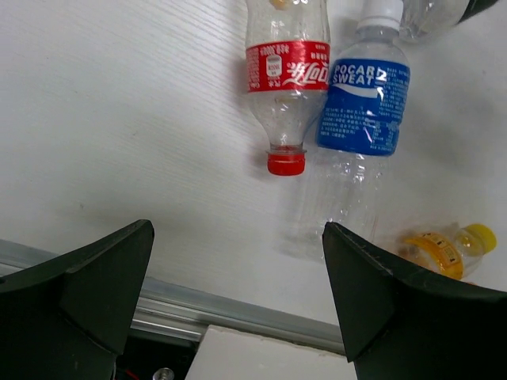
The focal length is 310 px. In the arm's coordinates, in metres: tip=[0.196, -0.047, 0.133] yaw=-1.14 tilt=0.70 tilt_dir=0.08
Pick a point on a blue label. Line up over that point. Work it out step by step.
Blue label: at (361, 118)
Where the gripper would land: (202, 179)
Offset right in the image ≈ 0.108 m
Offset up in the image ≈ 0.051 m
Image right, in the arm's axes = (cos(yaw), sin(yaw)) = (cos(-1.14), sin(-1.14)) = (0.418, -0.909)
Image up, in the arm's axes = (-sin(yaw), cos(yaw)) = (0.909, 0.418)
Move = offset right * image right + offset up * image up = 0.108 * (0.418, -0.909) + 0.051 * (0.909, 0.418) = (0.092, -0.077) m
Goal = tip + move = (0.196, -0.047) + (0.092, -0.077) = (0.288, -0.124) m
Length of the move = sqrt(0.092^2 + (-0.077)^2) = 0.120 m
Lined up to begin with (within 0.02 m)? 0.120 >= 0.02, so no
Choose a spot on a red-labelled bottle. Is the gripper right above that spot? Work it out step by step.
Red-labelled bottle: at (287, 32)
Where the gripper would land: (202, 179)
Offset right in the image ≈ 0.051 m
Offset up in the image ≈ 0.105 m
Image right, in the arm's axes = (cos(yaw), sin(yaw)) = (cos(-1.14), sin(-1.14)) = (0.418, -0.909)
Image up, in the arm's axes = (-sin(yaw), cos(yaw)) = (0.909, 0.418)
Move = offset right * image right + offset up * image up = 0.051 * (0.418, -0.909) + 0.105 * (0.909, 0.418) = (0.117, -0.002) m
Goal = tip + move = (0.196, -0.047) + (0.117, -0.002) = (0.313, -0.049) m
Length of the move = sqrt(0.117^2 + (-0.002)^2) = 0.117 m
Lined up (within 0.02 m)? 0.117 >= 0.02, so no
